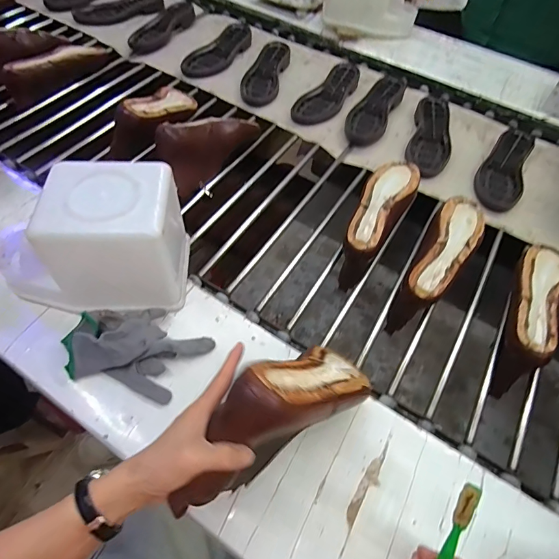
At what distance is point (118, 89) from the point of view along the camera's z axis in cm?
98.2

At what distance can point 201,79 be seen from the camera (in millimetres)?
1008

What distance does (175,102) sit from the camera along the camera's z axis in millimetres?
852

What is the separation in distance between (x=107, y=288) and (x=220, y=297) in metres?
0.167

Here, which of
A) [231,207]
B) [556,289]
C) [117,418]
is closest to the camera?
[117,418]

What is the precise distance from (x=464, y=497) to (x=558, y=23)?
1.281 meters

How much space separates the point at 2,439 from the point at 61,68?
3.275ft

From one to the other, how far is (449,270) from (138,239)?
0.474 metres

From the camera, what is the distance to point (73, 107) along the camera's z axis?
935 millimetres

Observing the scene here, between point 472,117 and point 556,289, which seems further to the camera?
point 472,117

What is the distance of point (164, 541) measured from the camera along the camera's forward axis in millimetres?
478

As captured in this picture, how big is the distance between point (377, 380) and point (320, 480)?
32.5 cm

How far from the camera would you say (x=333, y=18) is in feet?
3.606

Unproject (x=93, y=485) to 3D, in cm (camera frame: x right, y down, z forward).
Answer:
(-15.2, 16.9, 32.3)

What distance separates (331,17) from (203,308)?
0.967 m

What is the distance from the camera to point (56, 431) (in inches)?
46.30

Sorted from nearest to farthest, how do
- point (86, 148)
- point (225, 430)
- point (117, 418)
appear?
point (225, 430), point (117, 418), point (86, 148)

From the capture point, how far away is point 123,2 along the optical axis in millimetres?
1220

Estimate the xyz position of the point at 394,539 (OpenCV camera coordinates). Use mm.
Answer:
(127, 287, 436)

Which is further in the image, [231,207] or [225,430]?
[231,207]

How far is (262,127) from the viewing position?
917 millimetres

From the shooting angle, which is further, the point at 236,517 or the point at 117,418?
the point at 117,418

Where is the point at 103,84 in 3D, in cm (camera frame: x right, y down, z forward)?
(-44.5, -49.4, 99.8)
